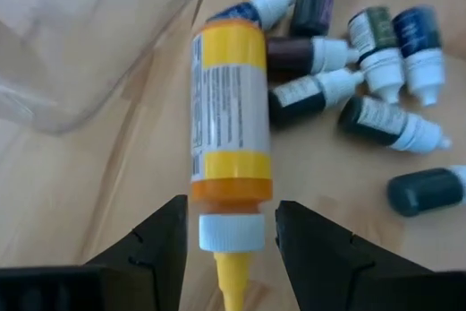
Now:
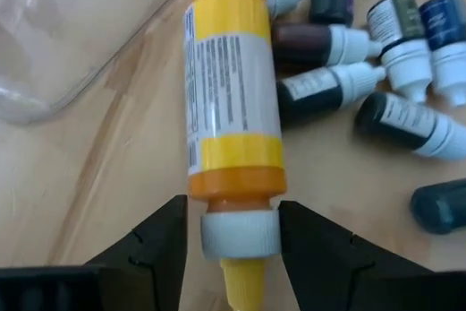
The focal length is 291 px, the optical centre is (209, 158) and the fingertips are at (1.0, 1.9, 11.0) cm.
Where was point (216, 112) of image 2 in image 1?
[218, 131]
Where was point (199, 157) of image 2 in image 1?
[201, 167]
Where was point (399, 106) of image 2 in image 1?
[374, 108]
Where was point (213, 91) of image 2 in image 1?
[216, 113]
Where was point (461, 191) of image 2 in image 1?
[426, 180]
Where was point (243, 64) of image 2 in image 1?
[242, 92]
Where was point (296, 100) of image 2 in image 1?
[285, 107]
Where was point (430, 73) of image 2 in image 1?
[402, 77]
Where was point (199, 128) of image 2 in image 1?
[203, 143]
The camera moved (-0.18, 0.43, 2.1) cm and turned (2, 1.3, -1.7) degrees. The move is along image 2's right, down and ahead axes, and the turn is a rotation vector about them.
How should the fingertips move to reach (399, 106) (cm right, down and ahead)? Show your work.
Same point in image 1: (374, 108)
Lens distortion: small
With the camera's turn undone = (374, 108) rotated by (-2, -1.3, 1.7) degrees = (366, 124)
Shift in x = 366 - 399 = -33 px
Pixels from centre = 366 - 209 = 157 px
Depth = (focal length * move right - pixels from centre * move ahead) / shift = (291 * (-0.18) - 157 * 2.1) / (-33) = (-52.38 - 329.7) / (-33) = -382.08 / (-33) = 11.6 cm
Right of the camera = (x - centre x) * depth / focal length = (399 - 209) * 11.6 / 291 = 7.6 cm
Down from the camera = (y - centre y) * depth / focal length = (106 - 158) * 11.6 / 291 = -2.1 cm
From the fingertips = (right, down, depth) - fingertips = (7.6, -2.1, 11.6) - (1.0, 1.9, 11.0) = (6.6, -4.0, 0.6) cm
Is that point where the fingertips would close? no
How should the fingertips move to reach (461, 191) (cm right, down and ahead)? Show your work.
Same point in image 1: (426, 180)
Lens distortion: small
With the camera's turn undone = (426, 180) rotated by (-2, -1.3, 1.7) degrees = (416, 196)
Shift in x = 416 - 461 = -45 px
Pixels from centre = 416 - 209 = 207 px
Depth = (focal length * move right - pixels from centre * move ahead) / shift = (291 * (-0.18) - 207 * 2.1) / (-45) = (-52.38 - 434.7) / (-45) = -487.08 / (-45) = 10.8 cm
Right of the camera = (x - centre x) * depth / focal length = (461 - 209) * 10.8 / 291 = 9.4 cm
Down from the camera = (y - centre y) * depth / focal length = (191 - 158) * 10.8 / 291 = 1.2 cm
From the fingertips = (right, down, depth) - fingertips = (9.4, 1.2, 10.8) - (1.0, 1.9, 11.0) = (8.4, -0.7, -0.2) cm
Is that point where the fingertips would close? no
